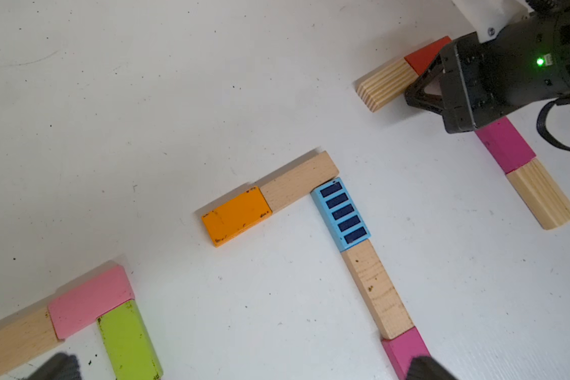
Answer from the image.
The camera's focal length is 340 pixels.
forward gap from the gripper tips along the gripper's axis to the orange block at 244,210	0.193 m.
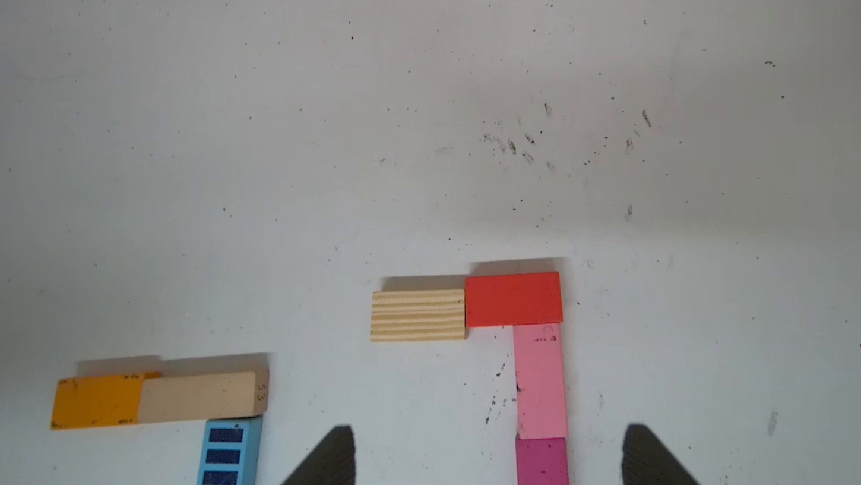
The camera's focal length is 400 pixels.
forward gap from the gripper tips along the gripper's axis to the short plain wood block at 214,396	0.120 m.
